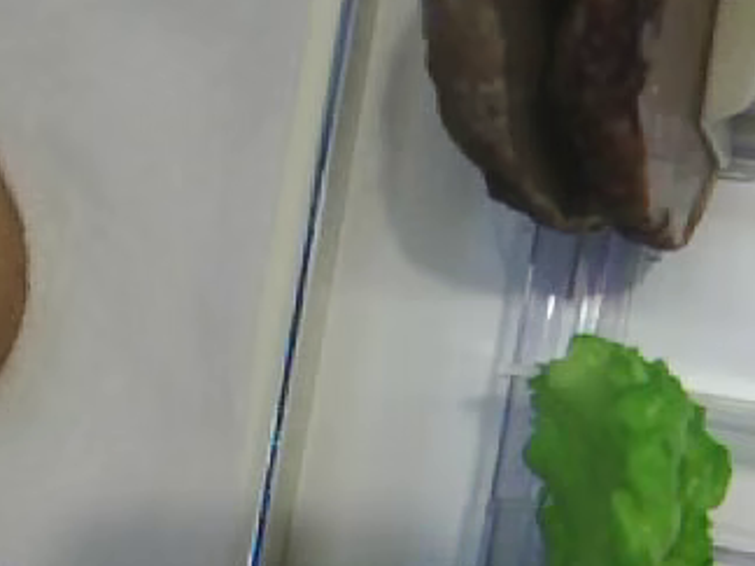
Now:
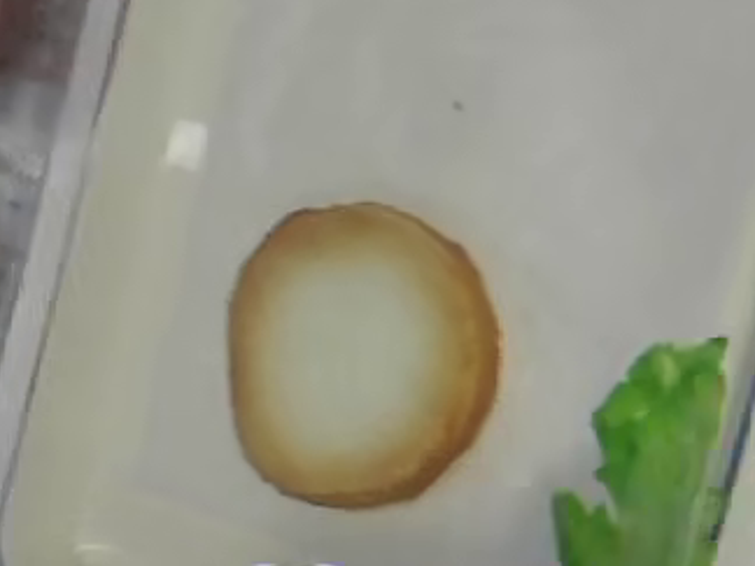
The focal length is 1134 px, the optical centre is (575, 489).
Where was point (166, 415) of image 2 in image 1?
out of view
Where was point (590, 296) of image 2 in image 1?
[124, 169]
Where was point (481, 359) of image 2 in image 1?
out of view
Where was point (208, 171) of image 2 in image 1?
out of view
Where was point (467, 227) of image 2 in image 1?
out of view
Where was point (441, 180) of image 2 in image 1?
out of view
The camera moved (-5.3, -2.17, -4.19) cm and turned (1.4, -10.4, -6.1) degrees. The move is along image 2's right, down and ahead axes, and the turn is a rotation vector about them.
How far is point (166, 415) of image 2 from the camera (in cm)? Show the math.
Match in image 1: out of view, so can't triangulate
Depth by eye ≈ 40.2 cm
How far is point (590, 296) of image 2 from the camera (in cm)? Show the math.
Match in image 1: (124, 169)
Lens distortion: small
With the camera's turn undone = (124, 169) rotated by (-1.4, 10.4, 6.1) degrees = (383, 181)
Disparity in x = 383 - 590 = -207 px
Pixels from centre = 383 - 575 = -192 px
Depth = (focal length · move right - pixels from centre · move ahead) / disparity = (1134 · (-5.3) - (-192) · (-4.19)) / (-207) = (-6010.2 - 804.48) / (-207) = -6814.68 / (-207) = 32.9 cm
